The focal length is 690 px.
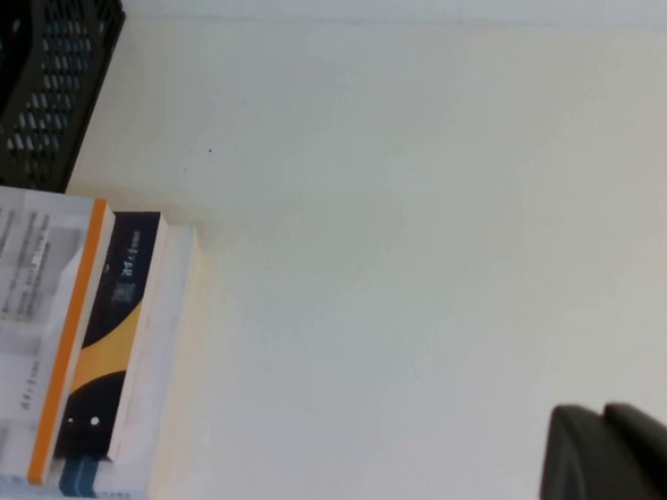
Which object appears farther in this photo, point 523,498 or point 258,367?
point 258,367

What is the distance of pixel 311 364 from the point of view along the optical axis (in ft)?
1.531

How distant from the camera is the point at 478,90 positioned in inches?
23.39

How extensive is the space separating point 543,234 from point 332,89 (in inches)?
8.62

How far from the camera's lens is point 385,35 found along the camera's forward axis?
0.632m

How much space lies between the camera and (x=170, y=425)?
447 millimetres

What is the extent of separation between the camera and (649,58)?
0.606 m

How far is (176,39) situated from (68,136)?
14.9cm

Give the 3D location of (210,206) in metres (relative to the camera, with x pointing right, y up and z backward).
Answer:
(-0.097, 0.034, -0.539)

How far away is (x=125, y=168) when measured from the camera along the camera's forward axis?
0.561 metres

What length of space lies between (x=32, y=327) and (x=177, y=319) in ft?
0.289

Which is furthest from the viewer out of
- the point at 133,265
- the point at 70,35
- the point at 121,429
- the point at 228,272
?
the point at 70,35

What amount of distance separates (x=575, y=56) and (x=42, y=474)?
1.726 ft

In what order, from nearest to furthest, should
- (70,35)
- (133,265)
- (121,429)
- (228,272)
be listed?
(121,429) → (133,265) → (228,272) → (70,35)

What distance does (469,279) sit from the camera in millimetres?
497

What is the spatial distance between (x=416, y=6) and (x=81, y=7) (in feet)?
0.937

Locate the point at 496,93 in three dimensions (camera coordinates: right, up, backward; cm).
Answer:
(13.7, 13.2, -59.1)

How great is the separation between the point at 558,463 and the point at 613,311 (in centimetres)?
40.4

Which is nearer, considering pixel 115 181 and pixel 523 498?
pixel 523 498

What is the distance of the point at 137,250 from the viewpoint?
18.42 inches

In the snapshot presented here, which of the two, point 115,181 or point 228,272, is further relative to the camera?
point 115,181

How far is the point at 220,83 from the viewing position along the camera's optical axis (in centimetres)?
60.8

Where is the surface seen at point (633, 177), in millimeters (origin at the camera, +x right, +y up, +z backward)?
(231, 56, -540)
